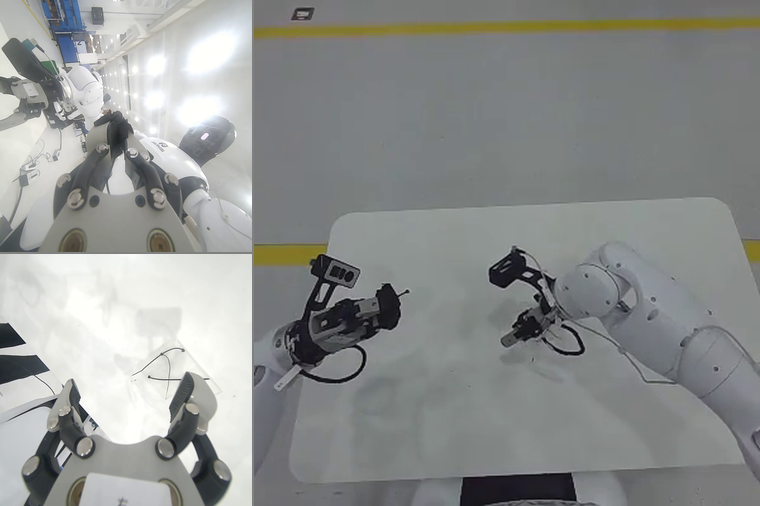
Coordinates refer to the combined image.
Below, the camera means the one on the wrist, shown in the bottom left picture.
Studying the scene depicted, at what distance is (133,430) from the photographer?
0.291m

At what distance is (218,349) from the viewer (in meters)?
0.153

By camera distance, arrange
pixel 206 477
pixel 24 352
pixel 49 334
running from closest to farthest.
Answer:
pixel 206 477 → pixel 49 334 → pixel 24 352

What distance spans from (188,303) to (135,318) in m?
0.080

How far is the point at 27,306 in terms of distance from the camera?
25.3 centimetres

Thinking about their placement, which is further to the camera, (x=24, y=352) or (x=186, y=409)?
(x=24, y=352)

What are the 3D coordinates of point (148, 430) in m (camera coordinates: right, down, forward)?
(0.054, 0.122, 0.271)

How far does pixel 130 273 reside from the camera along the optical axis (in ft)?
0.493

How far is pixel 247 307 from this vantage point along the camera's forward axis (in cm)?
12.4

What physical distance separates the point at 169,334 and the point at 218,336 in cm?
6.6

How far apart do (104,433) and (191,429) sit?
33.0 cm

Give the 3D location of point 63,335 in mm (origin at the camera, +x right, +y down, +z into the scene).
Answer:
(-151, -108, 249)

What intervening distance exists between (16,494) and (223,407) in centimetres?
46.2

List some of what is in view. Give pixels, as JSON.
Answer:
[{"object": "clear sheet", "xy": [192, 359]}]

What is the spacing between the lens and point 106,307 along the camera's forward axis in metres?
0.184

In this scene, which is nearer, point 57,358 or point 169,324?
point 169,324

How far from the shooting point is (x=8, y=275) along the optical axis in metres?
0.236

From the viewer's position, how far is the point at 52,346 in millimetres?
278
